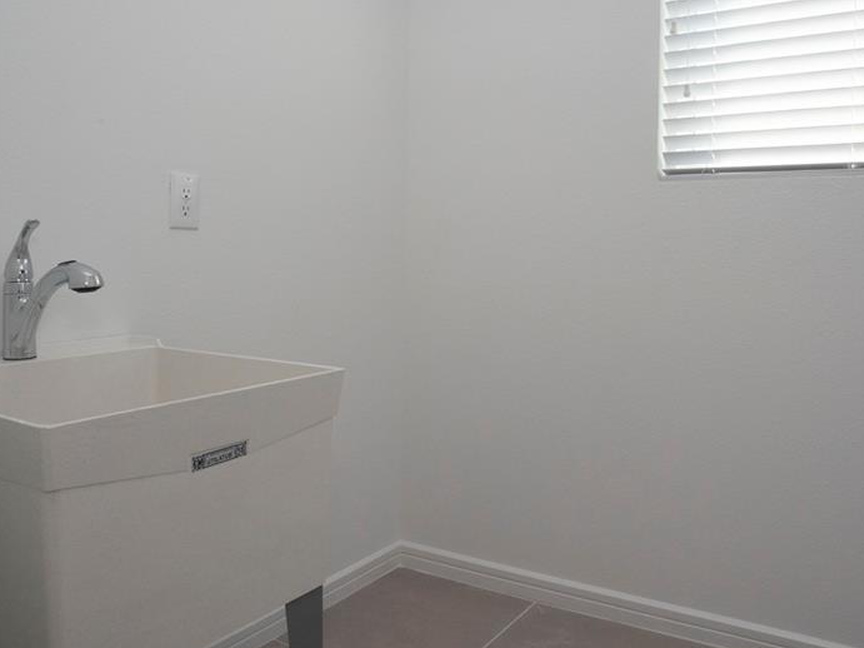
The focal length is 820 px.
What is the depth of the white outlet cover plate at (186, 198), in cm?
161.1
